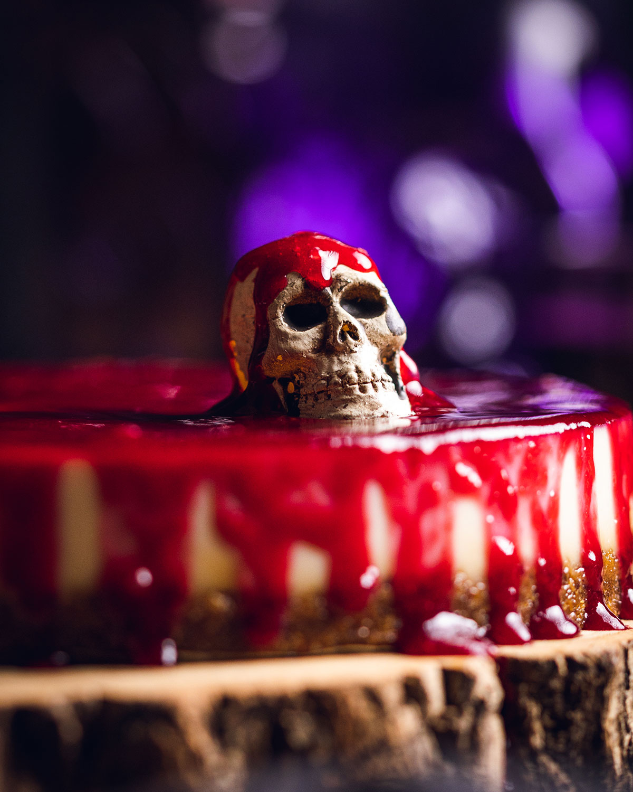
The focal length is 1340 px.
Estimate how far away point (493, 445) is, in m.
0.358
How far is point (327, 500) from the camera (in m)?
0.349
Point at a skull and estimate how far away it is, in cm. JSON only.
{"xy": [315, 330], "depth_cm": 36.6}
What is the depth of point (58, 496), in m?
0.347
